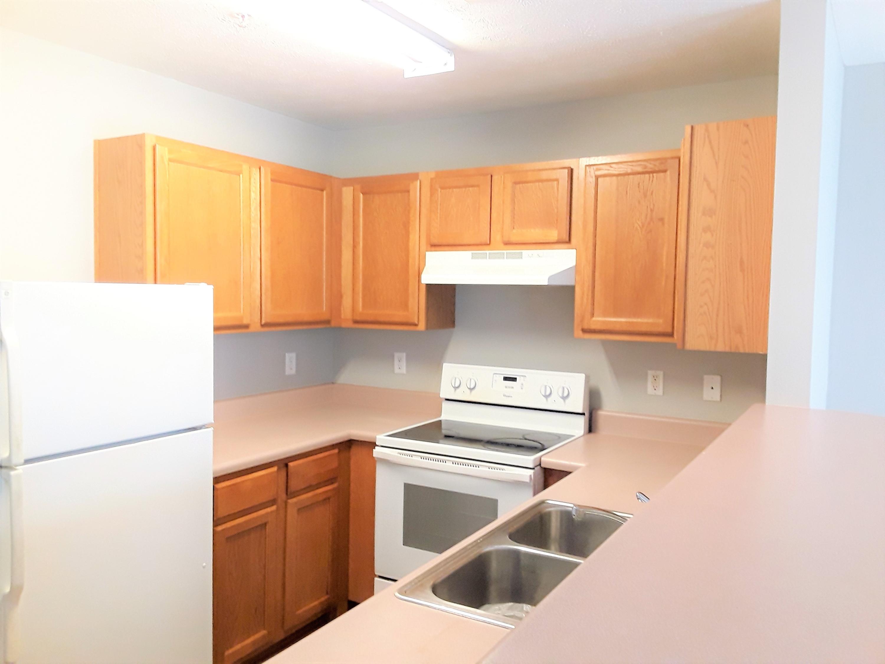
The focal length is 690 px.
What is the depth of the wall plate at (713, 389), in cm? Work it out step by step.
Endpoints: (712, 375), (712, 401)
Real size ≈ 11.3 cm
Size in the image = 401 - 375 = 26 px
Depth = focal length · real size / size in the image = 690 · 11.3 / 26 = 299.9 cm
